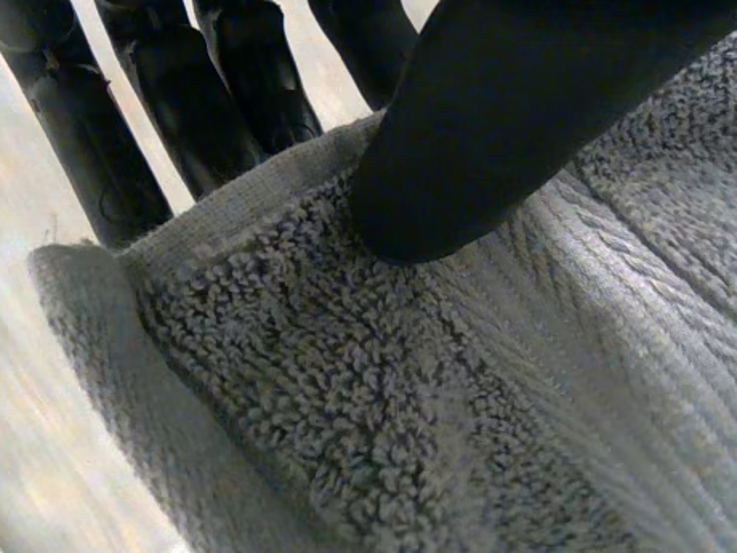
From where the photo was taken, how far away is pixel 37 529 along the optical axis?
0.581 metres

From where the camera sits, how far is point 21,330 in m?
0.552

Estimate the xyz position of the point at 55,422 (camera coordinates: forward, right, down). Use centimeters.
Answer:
(57.2, -29.3, 13.7)

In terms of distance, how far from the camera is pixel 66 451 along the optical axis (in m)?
0.579

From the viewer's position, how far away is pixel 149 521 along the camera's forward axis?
613mm

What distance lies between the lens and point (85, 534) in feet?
1.954

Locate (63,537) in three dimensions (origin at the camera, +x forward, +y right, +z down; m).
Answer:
(0.590, -0.292, 0.251)

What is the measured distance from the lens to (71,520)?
0.590 metres

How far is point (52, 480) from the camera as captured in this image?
57.9 cm

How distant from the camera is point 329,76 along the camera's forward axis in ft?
1.976

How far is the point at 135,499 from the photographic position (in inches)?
23.84
